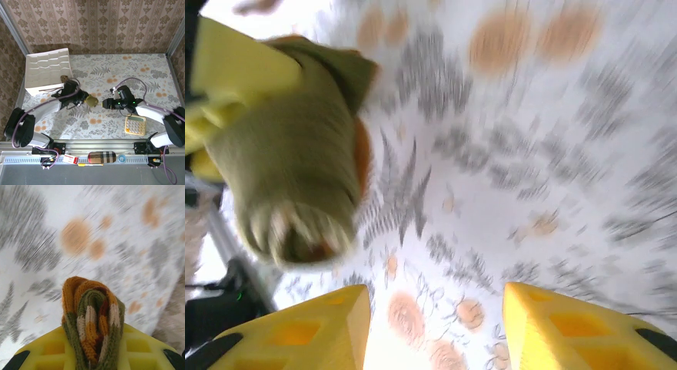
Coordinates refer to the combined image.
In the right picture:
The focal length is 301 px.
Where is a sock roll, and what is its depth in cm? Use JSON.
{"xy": [293, 177], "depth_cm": 10.1}
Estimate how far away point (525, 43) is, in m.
0.17
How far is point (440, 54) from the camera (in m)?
0.21
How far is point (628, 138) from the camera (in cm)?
13.1
